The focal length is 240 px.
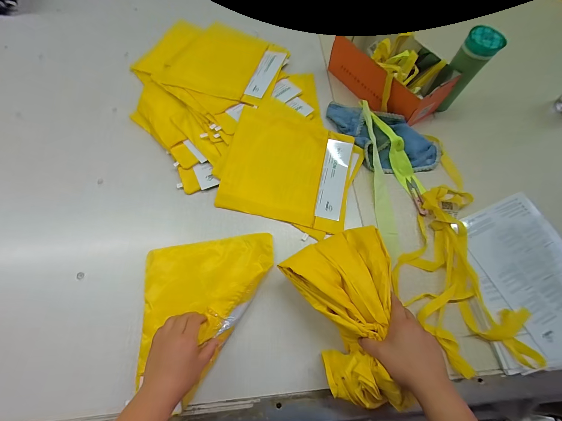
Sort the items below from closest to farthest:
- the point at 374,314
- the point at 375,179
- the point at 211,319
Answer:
the point at 374,314 < the point at 211,319 < the point at 375,179

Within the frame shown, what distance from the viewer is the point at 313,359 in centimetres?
45.2

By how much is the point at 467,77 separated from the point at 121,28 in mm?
1048

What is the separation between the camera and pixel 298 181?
0.591 metres

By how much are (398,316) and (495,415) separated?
1.085 meters

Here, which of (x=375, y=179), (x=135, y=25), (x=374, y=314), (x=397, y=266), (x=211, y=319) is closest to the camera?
(x=374, y=314)

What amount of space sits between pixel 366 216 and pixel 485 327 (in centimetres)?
31.4

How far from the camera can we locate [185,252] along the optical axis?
1.686 ft

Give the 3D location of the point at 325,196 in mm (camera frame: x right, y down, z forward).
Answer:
(104, -32, 576)

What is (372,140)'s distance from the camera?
0.612 meters

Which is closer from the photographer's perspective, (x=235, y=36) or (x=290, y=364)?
(x=290, y=364)

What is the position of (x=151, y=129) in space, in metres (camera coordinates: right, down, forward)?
(-0.336, -0.211, 0.633)

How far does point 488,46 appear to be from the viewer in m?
0.519

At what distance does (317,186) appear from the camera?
58.4 centimetres

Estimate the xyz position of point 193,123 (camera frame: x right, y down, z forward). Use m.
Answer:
(-0.224, -0.224, 0.625)

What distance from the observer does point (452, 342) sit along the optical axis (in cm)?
47.2

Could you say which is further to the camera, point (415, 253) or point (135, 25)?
point (135, 25)

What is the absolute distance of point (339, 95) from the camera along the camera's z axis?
69.4cm

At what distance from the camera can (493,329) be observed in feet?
1.564

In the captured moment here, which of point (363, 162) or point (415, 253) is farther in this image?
point (363, 162)

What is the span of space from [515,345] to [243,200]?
2.010 feet

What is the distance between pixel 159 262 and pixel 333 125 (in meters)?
0.547

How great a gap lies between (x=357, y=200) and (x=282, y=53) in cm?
51.1
